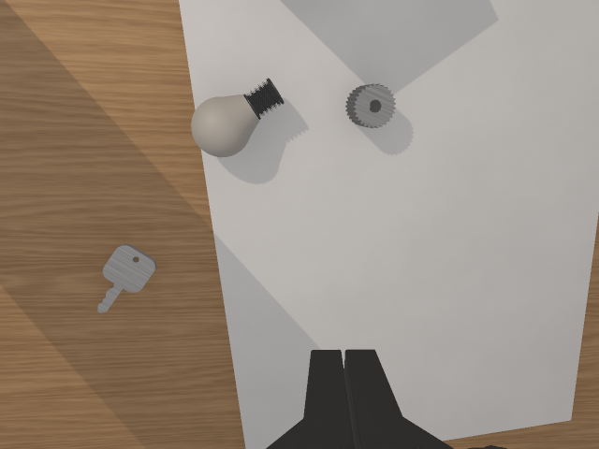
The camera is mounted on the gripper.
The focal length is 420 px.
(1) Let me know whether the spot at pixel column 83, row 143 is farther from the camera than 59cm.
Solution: No.
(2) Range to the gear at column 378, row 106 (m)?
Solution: Approx. 0.242m.
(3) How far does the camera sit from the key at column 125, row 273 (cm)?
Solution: Approx. 27.0cm.
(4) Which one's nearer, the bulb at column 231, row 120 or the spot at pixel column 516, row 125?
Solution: The bulb at column 231, row 120.
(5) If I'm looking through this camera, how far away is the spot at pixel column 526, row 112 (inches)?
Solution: Approx. 10.7in.
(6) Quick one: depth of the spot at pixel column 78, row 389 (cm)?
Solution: Approx. 29.3cm.
